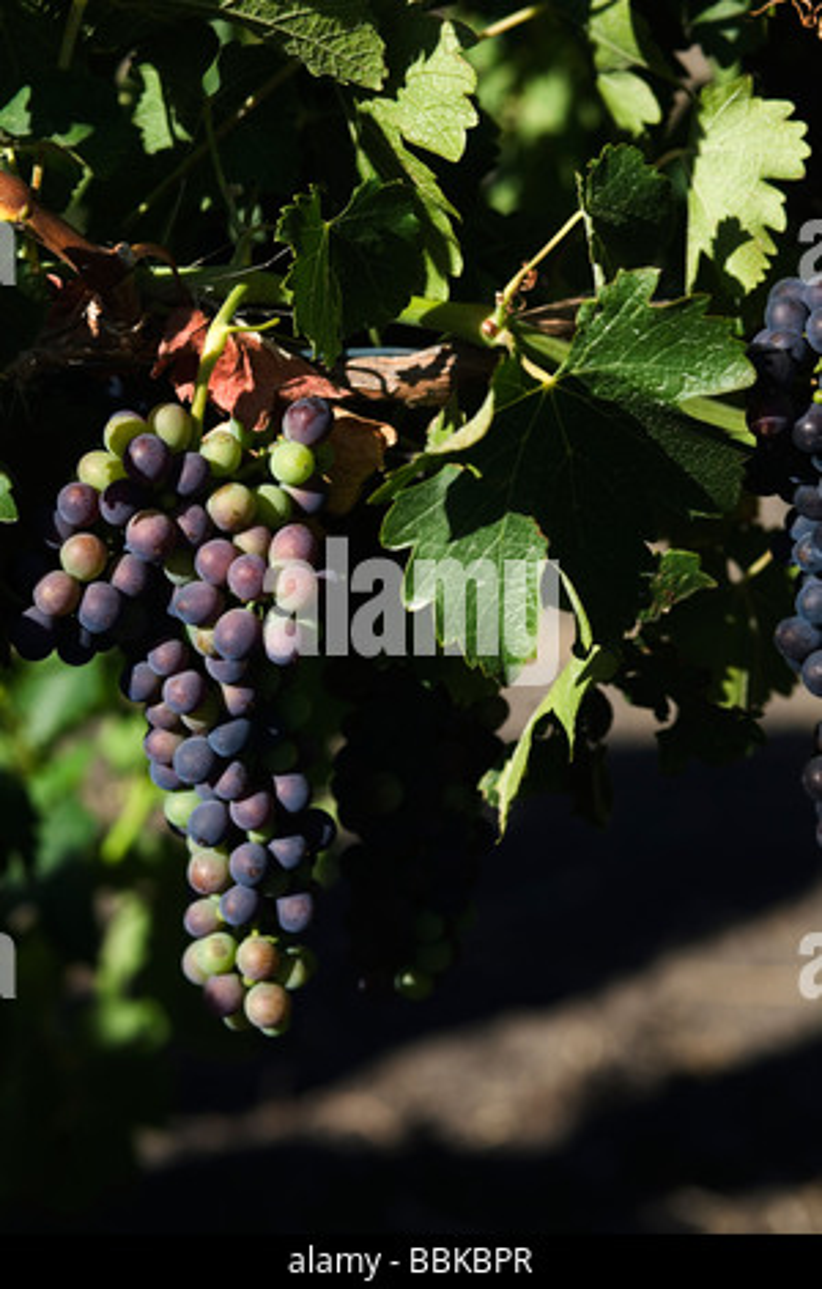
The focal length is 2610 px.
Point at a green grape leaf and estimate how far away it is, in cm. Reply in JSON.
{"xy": [587, 456], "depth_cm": 71.3}
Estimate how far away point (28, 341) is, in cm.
71.5
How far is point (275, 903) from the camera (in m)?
0.77
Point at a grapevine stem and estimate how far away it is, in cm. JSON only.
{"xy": [215, 352], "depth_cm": 72.1}
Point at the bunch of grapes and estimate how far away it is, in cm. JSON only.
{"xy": [209, 667], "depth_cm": 72.8}
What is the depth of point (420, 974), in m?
0.85
